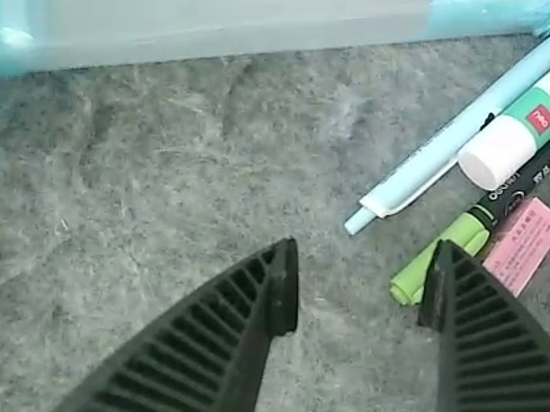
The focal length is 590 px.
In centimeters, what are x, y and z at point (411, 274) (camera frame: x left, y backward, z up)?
(-4.8, -20.5, -2.4)

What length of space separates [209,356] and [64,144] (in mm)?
139

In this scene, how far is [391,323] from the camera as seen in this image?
209mm

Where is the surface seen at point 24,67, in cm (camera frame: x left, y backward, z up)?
(8.7, -21.5, 4.9)

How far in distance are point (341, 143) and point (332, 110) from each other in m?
0.013

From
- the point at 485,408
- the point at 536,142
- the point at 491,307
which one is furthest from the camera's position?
the point at 536,142

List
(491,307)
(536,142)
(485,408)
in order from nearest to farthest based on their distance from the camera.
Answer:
(485,408), (491,307), (536,142)

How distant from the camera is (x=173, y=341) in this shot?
10.3 cm

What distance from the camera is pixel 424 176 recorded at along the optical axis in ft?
0.693

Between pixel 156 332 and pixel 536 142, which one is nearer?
pixel 156 332

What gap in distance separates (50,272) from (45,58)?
0.074m

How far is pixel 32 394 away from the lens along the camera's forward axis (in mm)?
202

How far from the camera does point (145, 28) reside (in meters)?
0.223

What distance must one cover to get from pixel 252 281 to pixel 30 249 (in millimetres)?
117

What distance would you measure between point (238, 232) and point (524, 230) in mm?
101

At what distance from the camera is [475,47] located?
228mm

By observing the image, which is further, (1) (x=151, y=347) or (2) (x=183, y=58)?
(2) (x=183, y=58)

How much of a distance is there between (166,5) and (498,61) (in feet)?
0.431

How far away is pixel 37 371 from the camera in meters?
0.203

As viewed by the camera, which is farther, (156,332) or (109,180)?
(109,180)

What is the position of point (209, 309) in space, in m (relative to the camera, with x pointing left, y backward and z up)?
(0.012, -0.111, -0.019)

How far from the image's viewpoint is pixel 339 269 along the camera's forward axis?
211 millimetres

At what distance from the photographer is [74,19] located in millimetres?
222
